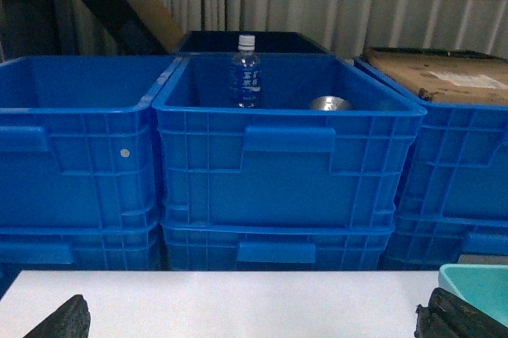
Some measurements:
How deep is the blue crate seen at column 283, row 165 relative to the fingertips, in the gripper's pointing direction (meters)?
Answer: 0.375
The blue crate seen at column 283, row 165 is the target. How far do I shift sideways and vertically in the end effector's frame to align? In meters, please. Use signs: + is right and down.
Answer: +0.068, +0.121
